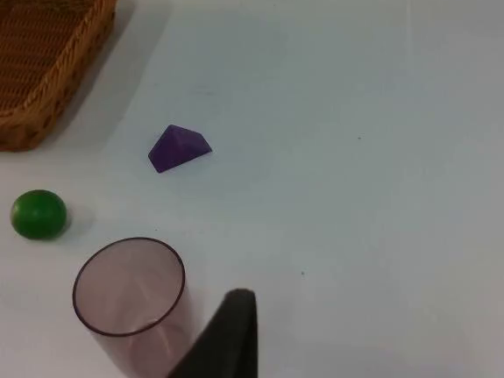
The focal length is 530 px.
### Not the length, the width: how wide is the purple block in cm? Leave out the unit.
3.9

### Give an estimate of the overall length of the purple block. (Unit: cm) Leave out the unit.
5.7

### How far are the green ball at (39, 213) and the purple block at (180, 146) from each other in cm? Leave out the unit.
13.6

